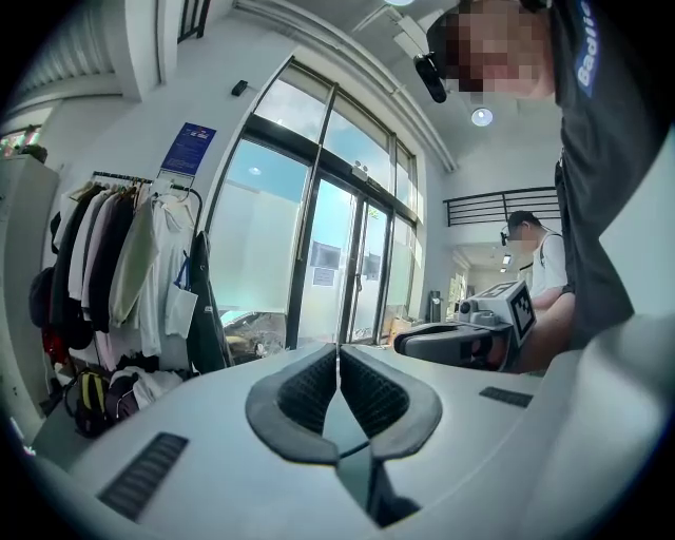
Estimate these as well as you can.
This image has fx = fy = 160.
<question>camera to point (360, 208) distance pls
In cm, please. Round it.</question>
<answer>About 227 cm from the camera.</answer>
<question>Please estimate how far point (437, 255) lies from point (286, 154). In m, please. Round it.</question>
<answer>approx 3.56 m</answer>
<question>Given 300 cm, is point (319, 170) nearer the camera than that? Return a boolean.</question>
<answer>true</answer>
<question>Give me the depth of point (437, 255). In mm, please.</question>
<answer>3354 mm or so.</answer>
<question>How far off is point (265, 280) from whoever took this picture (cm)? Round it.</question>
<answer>Approximately 160 cm.</answer>
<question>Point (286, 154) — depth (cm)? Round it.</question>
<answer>Depth: 161 cm.</answer>
